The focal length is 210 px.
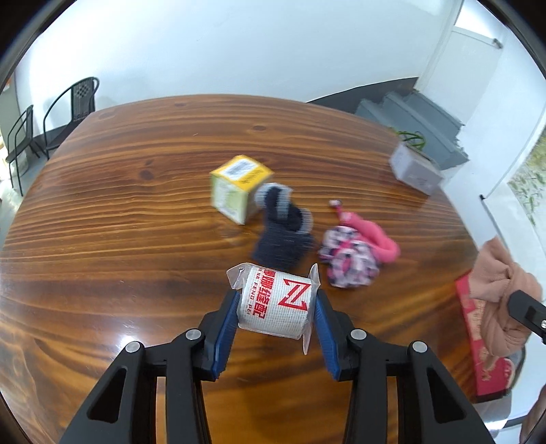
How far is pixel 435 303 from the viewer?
221mm

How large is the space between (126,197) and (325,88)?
178.8 cm

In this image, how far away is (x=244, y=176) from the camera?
0.649 ft

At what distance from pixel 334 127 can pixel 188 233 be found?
1.387 ft

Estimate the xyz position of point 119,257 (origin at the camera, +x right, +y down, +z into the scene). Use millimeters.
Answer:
(-165, 18, 176)

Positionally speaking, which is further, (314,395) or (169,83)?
(169,83)

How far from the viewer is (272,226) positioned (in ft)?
0.563

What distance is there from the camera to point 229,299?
10.7 cm

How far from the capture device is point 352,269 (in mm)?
187

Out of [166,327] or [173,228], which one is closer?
[166,327]

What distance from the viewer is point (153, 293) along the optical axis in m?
0.167

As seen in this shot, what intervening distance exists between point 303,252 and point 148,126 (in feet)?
1.266

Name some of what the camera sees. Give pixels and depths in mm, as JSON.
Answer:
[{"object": "wooden table", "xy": [119, 212], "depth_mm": 204}, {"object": "yellow-green box", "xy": [237, 186], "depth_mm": 188}, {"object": "dark fuzzy sock", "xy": [283, 236], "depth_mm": 175}]

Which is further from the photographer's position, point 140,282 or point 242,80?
point 242,80

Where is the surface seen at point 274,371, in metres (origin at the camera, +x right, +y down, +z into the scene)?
(-0.001, 0.110, 0.153)

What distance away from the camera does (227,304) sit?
10.3cm

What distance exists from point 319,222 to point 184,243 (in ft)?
0.522

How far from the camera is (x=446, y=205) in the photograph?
15.16 inches
